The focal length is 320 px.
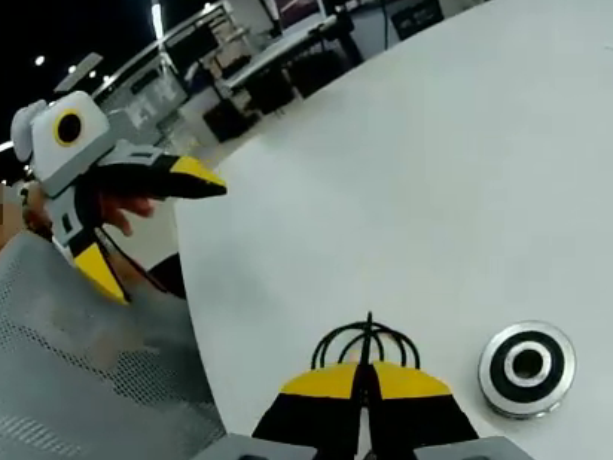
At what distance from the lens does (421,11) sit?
5.439ft

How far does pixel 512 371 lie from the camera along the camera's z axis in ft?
0.306

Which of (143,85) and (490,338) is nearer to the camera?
(490,338)

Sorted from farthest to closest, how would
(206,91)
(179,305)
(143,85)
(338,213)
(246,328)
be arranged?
(143,85), (206,91), (179,305), (338,213), (246,328)

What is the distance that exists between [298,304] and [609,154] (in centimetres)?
25.2

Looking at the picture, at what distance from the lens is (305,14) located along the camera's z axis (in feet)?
1.964

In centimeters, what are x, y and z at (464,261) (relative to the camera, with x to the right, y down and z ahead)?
(9.0, 1.9, 16.4)

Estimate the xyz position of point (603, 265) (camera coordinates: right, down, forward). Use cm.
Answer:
(15.0, 2.3, 10.8)

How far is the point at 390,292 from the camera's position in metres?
0.179

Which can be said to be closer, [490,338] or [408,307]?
[490,338]

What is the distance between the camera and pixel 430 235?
191 mm

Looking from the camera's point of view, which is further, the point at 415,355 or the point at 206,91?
the point at 206,91

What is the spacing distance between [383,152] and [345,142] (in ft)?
0.225

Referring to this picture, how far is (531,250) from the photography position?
5.58 inches

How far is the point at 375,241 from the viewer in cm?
21.4

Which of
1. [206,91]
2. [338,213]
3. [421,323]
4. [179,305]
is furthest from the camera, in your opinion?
[206,91]

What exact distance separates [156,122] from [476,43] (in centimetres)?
502.7

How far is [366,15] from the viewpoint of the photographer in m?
1.620

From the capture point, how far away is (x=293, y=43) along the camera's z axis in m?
0.556

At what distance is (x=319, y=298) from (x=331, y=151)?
19.7 centimetres

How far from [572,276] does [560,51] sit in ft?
1.178

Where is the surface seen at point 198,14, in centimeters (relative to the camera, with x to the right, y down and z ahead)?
(-191.9, -334.2, 398.3)

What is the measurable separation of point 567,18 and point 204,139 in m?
3.843
